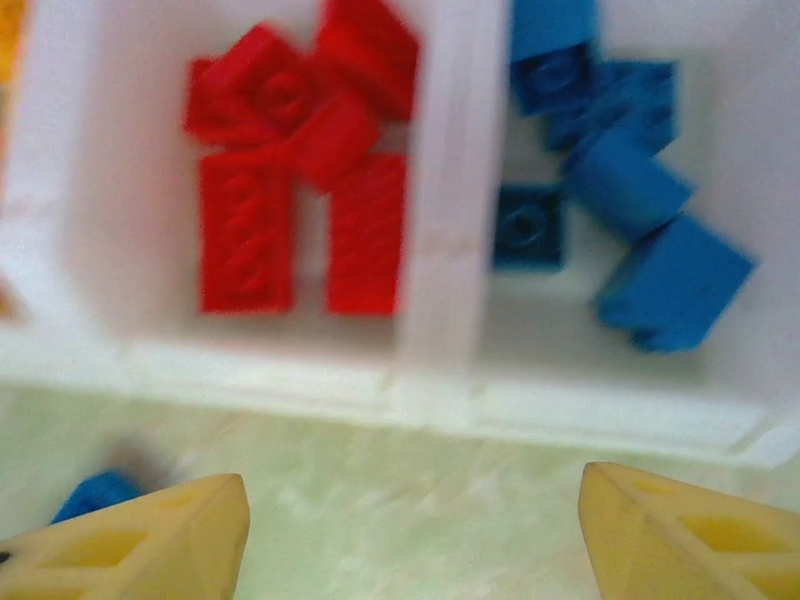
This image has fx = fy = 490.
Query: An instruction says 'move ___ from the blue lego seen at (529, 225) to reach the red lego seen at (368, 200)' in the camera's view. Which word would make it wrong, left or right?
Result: right
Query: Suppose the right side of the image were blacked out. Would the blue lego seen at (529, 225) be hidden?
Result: yes
